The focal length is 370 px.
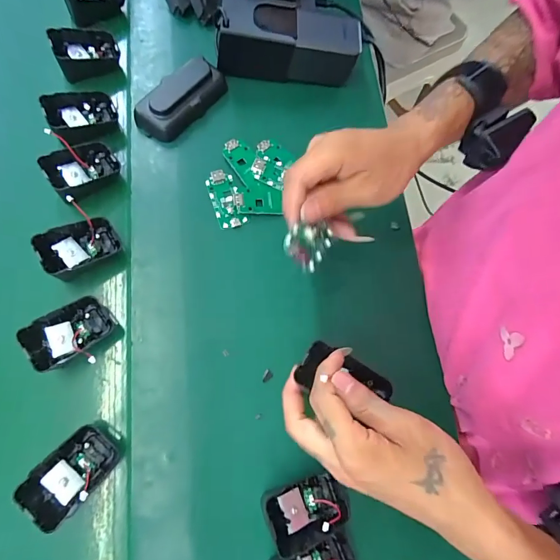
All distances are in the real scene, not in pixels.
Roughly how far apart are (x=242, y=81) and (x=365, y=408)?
37.8cm

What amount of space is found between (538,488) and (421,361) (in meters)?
0.118

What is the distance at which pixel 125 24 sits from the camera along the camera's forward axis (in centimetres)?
44.1

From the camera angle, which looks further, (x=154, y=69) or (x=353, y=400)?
(x=154, y=69)

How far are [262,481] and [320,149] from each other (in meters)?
0.277

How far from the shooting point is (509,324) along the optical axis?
0.270 m

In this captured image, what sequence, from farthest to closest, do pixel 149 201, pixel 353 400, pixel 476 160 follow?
pixel 149 201 → pixel 476 160 → pixel 353 400

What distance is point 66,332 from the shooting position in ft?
1.021

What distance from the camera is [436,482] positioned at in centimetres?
23.0

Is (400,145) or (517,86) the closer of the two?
(400,145)

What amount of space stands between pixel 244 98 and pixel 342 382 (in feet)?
1.118

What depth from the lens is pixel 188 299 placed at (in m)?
0.352

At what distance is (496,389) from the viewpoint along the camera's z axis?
0.295 meters

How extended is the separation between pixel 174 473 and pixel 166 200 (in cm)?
25.6

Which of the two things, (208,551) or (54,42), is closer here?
(208,551)

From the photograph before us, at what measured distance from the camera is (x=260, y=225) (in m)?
0.375

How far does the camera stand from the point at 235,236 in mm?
372

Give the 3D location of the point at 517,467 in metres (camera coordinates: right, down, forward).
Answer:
(0.190, 0.152, 0.315)

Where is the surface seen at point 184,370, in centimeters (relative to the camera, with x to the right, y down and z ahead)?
(-8.8, 8.2, 32.9)

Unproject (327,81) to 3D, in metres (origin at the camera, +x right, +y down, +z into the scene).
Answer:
(0.054, -0.234, 0.435)

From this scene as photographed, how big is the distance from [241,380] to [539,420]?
0.732 ft

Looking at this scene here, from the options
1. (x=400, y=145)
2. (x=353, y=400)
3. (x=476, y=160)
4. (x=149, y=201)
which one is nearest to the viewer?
(x=353, y=400)

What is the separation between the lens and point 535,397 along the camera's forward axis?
0.856 ft
